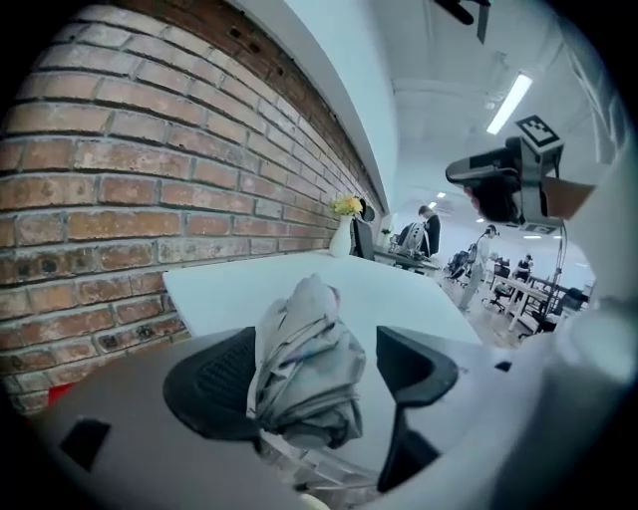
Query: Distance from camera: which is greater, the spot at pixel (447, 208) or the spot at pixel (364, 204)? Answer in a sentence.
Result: Of the spot at pixel (447, 208) and the spot at pixel (364, 204), the camera is farther from the spot at pixel (447, 208).
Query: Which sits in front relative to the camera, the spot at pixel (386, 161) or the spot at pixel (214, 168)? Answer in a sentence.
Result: Of the spot at pixel (386, 161) and the spot at pixel (214, 168), nearest the camera position is the spot at pixel (214, 168).
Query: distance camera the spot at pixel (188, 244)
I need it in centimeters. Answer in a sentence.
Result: Along the camera's viewing axis, the spot at pixel (188, 244) is 28 centimetres out.
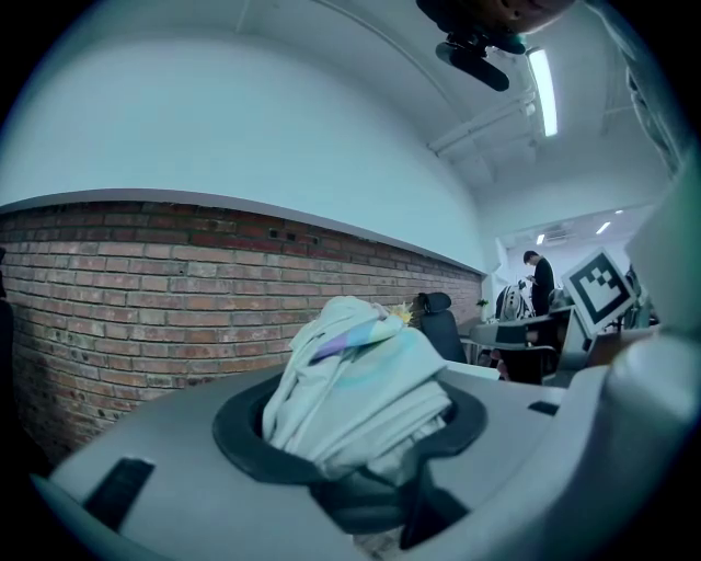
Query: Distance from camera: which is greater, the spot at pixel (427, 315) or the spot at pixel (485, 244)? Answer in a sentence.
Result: Of the spot at pixel (427, 315) and the spot at pixel (485, 244), the camera is farther from the spot at pixel (485, 244).
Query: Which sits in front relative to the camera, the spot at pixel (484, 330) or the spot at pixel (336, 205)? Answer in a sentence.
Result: Of the spot at pixel (484, 330) and the spot at pixel (336, 205), nearest the camera position is the spot at pixel (484, 330).
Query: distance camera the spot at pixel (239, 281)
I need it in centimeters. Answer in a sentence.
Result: Along the camera's viewing axis, the spot at pixel (239, 281) is 57 centimetres out.
